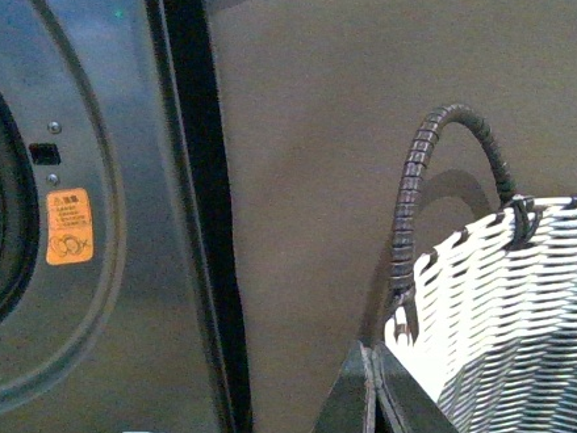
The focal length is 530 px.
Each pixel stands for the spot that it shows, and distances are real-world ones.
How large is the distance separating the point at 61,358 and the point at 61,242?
107 mm

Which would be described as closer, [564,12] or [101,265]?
[564,12]

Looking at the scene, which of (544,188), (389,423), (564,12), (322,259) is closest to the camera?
(389,423)

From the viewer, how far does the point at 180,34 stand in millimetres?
309

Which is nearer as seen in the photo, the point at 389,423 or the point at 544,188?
the point at 389,423

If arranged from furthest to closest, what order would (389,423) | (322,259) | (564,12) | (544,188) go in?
(322,259) > (544,188) > (564,12) > (389,423)

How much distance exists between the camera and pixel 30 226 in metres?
0.354

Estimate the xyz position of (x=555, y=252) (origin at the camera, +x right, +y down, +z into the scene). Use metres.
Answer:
(0.158, 0.021, 0.302)

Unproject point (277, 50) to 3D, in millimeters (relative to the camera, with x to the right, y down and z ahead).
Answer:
(-6, -96, 307)

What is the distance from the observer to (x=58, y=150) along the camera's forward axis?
324mm

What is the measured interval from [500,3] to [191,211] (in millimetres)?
221

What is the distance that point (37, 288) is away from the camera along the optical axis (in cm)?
37.4

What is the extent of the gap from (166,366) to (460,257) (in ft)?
0.801

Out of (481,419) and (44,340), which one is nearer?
(481,419)

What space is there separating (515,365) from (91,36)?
0.332 meters

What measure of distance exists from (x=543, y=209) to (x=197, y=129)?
21.3cm

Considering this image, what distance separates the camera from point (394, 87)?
308mm

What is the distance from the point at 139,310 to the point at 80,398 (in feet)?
0.354

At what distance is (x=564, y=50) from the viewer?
0.290 m

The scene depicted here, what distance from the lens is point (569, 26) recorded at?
284 millimetres

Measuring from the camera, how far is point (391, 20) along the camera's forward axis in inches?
11.51

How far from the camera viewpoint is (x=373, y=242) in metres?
0.357

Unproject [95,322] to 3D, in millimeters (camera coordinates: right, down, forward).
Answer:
(-141, 77, 384)
